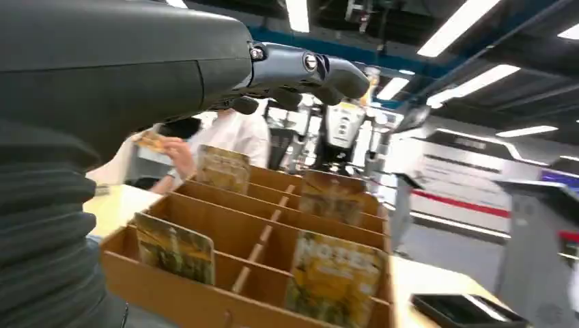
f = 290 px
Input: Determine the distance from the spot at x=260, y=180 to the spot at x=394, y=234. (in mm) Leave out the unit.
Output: 2673
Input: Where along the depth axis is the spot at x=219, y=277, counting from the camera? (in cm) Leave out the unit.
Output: 18.0
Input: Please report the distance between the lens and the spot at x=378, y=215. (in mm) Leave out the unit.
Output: 251
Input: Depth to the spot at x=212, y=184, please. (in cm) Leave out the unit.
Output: 25.4
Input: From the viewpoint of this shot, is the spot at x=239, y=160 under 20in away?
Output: yes
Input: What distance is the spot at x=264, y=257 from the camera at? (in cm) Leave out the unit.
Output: 21.4
